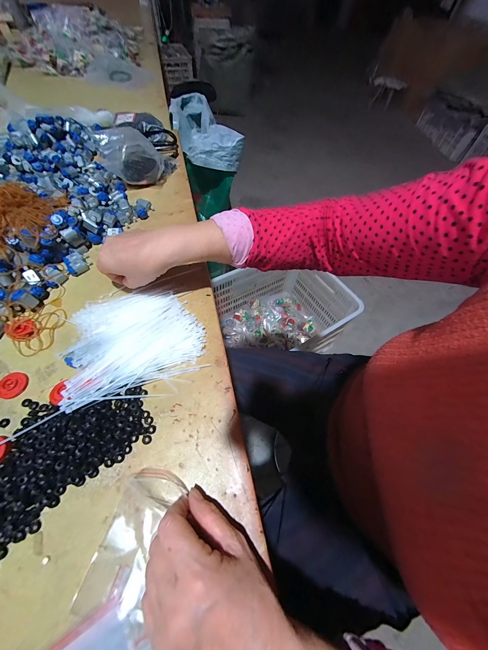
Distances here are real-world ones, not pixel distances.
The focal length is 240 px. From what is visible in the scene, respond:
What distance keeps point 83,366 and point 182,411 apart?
137mm

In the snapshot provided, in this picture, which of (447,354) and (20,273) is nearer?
(447,354)

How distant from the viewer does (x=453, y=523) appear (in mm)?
176

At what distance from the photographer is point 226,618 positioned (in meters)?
0.159

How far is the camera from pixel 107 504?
0.784ft

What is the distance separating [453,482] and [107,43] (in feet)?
5.223

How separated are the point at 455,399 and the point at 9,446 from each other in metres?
0.435

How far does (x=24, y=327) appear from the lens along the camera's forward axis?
0.324 m

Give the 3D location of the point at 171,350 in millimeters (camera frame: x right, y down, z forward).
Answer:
(-98, 35, 317)

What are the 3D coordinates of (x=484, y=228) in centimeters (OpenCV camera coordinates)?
(18.5, -7.4, 18.1)

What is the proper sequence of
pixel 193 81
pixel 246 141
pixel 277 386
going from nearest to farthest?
pixel 277 386, pixel 193 81, pixel 246 141

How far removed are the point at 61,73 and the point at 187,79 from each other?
118.4cm

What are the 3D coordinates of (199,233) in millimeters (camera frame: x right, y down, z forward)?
(-55, -114, 294)

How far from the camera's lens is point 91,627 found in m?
0.194

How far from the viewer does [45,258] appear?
0.376m

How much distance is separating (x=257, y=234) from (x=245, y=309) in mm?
856

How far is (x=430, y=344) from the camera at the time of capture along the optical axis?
8.87 inches

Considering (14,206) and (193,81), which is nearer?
(14,206)

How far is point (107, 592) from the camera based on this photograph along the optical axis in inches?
8.09

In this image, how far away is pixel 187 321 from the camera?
1.108 ft

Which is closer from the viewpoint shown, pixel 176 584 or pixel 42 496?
pixel 176 584

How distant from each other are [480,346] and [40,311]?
0.517 meters

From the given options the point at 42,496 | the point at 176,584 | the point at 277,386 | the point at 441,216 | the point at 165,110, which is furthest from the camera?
the point at 165,110
